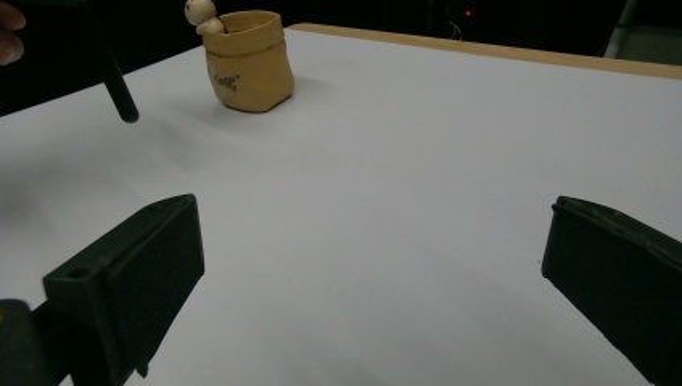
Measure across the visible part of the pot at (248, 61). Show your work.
True span ≈ 7.8 cm
Edges: (207, 70), (286, 54)
Span in the image = √((286 - 207)² + (70 - 54)²) = 81 px
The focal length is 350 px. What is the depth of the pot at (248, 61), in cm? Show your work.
Distance from the camera = focal length · true span / span in the image = 350 · 7.8 / 81 = 33.7 cm
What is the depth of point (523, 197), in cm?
21.2
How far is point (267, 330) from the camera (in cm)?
16.4
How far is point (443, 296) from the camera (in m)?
0.17
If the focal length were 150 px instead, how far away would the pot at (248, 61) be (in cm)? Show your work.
Distance from the camera = focal length · true span / span in the image = 150 · 7.8 / 81 = 14.4 cm
